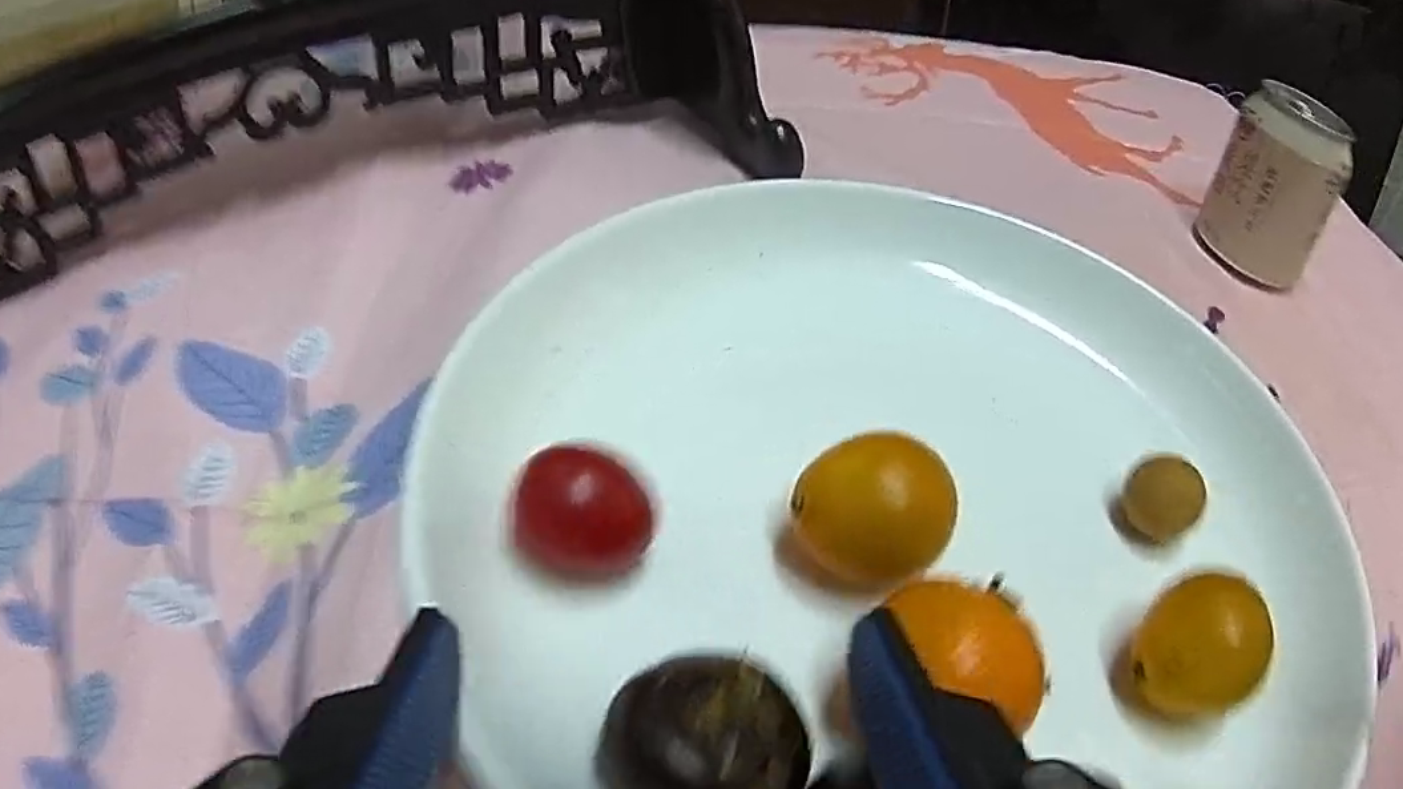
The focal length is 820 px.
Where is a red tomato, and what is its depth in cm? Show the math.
Location: (579, 508)
Endpoints: (510, 514), (654, 514)
Size in pixels = 654 - 510 = 144 px
True size ≈ 3.1 cm
Depth = focal length * true size / size in pixels = 820 * 3.1 / 144 = 17.7 cm
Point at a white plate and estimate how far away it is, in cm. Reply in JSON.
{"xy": [783, 284], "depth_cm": 26.1}
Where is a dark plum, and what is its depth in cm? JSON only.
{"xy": [706, 749], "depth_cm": 13.4}
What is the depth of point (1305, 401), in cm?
25.7
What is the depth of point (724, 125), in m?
0.342
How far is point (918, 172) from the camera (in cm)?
35.2
